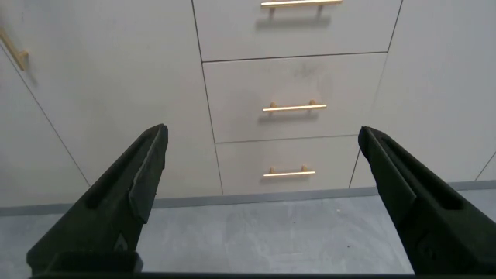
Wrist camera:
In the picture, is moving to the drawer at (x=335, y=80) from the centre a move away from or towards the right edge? towards
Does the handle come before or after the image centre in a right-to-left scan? after
